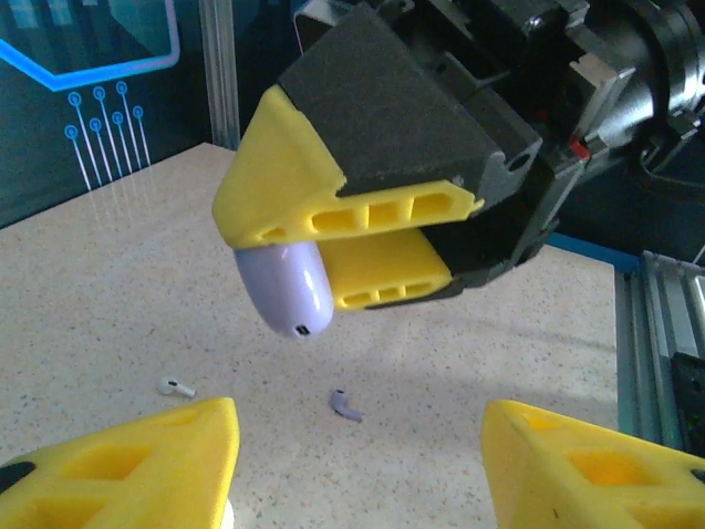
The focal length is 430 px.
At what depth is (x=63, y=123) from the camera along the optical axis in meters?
0.560

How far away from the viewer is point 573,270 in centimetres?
55.5

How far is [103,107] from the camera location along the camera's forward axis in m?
0.603

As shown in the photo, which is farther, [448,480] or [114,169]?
[114,169]

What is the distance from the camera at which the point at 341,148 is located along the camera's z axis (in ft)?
0.309

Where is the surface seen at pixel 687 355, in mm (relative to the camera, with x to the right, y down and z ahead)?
(341, 93, 432)

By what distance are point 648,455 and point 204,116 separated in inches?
32.89

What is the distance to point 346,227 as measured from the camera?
4.26 inches

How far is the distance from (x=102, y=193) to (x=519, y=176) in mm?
656

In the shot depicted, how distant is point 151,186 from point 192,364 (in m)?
0.367

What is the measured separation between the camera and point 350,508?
29.9cm

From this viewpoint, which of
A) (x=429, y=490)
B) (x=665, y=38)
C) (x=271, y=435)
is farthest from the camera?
(x=271, y=435)

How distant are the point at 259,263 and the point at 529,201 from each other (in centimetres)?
7.9

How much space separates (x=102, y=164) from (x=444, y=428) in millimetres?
593

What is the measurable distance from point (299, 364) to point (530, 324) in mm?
254

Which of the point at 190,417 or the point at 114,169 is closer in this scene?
the point at 190,417

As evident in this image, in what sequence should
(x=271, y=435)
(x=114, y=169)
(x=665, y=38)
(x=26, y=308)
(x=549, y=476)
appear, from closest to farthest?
1. (x=549, y=476)
2. (x=665, y=38)
3. (x=271, y=435)
4. (x=26, y=308)
5. (x=114, y=169)

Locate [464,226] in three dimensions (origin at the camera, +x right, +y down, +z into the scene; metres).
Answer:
(0.042, -0.014, 0.163)

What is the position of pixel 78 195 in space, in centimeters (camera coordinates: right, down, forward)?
(-39.1, -9.9, 60.8)

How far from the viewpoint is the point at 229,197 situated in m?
0.108

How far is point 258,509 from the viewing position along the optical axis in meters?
0.293

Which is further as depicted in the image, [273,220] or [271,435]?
[271,435]

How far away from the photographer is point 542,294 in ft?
1.672
